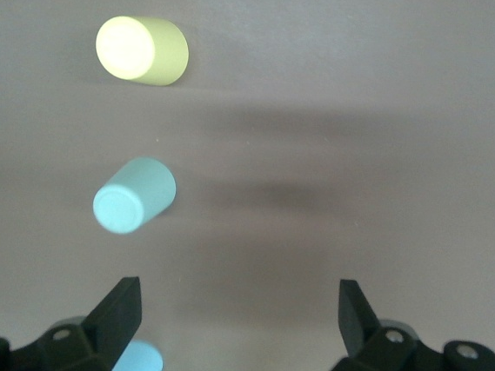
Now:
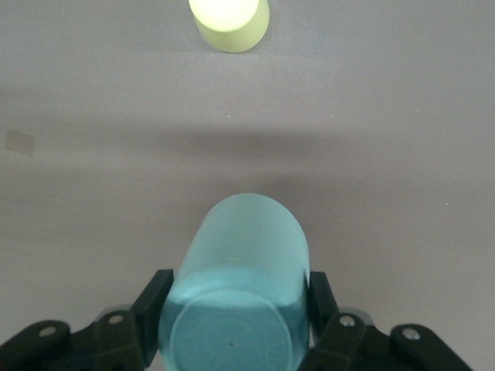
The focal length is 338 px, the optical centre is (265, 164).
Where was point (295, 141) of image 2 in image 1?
[215, 163]
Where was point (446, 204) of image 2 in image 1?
[355, 224]
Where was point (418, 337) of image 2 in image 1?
on the gripper
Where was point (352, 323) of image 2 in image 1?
on the gripper
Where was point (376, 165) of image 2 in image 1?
[289, 187]
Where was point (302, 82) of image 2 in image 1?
[220, 112]
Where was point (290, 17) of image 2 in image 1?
[207, 56]
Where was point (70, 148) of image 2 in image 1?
[27, 162]
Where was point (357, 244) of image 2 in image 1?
[275, 255]
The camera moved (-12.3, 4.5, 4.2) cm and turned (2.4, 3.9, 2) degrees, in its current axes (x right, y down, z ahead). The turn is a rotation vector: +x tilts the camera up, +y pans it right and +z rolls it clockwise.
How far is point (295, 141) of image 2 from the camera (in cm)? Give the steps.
Same point in image 1: (215, 163)
Lens distortion: small
Without the rotation = (215, 163) rotated by (-2.4, -3.9, -2) degrees = (191, 179)
Shift in x = 191 - 295 = -104 px
Pixels from centre = 191 - 265 = -74 px
Depth = (focal length * move right - pixels from centre * move ahead) / shift = (338 * (-12.3) - (-74) * 4.2) / (-104) = (-4157.4 - (-310.8)) / (-104) = -3846.6 / (-104) = 37.0 cm
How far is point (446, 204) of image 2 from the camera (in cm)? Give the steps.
Same point in image 1: (355, 224)
Lens distortion: small
Without the rotation = (355, 224) rotated by (-2.4, -3.9, -2) degrees = (334, 235)
Shift in x = 334 - 446 = -112 px
Pixels from centre = 334 - 265 = 69 px
Depth = (focal length * move right - pixels from centre * move ahead) / shift = (338 * (-12.3) - 69 * 4.2) / (-112) = (-4157.4 - 289.8) / (-112) = -4447.2 / (-112) = 39.7 cm
